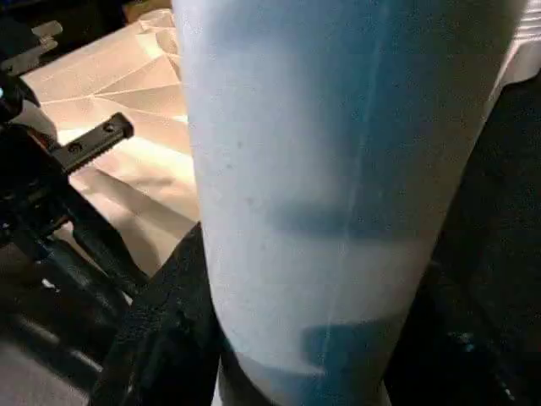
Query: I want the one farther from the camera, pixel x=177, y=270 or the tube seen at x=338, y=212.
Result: Pixel x=177, y=270
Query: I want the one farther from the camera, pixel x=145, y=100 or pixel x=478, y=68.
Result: Pixel x=145, y=100
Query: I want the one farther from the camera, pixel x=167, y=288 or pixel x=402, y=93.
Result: Pixel x=167, y=288
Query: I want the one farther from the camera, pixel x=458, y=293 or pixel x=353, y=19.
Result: Pixel x=458, y=293
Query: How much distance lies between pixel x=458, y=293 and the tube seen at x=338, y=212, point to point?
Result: 41 millimeters
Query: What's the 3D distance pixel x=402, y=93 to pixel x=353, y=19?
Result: 10 millimeters
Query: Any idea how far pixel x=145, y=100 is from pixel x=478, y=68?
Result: 274 millimeters
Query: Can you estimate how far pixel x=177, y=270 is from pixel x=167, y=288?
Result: 5 millimeters
